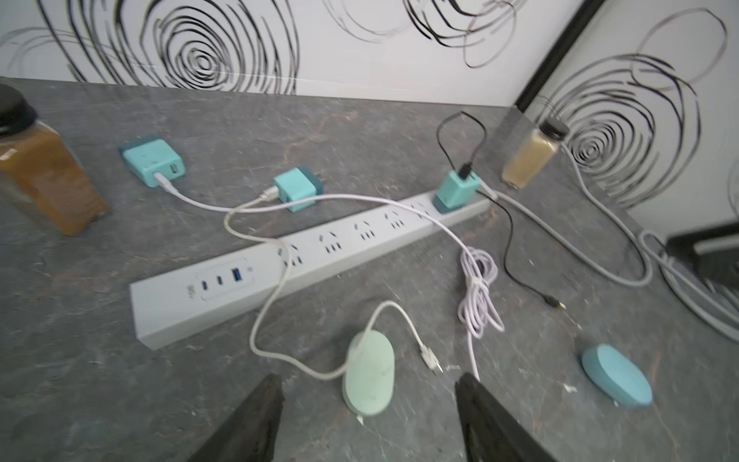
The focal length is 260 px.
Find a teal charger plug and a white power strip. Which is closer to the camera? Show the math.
Teal charger plug: pixel (455, 193), depth ~ 29.7 cm
White power strip: pixel (188, 299), depth ~ 20.0 cm
Depths: 20.0 < 29.7
Answer: white power strip
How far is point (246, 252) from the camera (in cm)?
23.3
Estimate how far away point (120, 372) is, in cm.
19.0
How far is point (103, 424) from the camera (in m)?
0.17
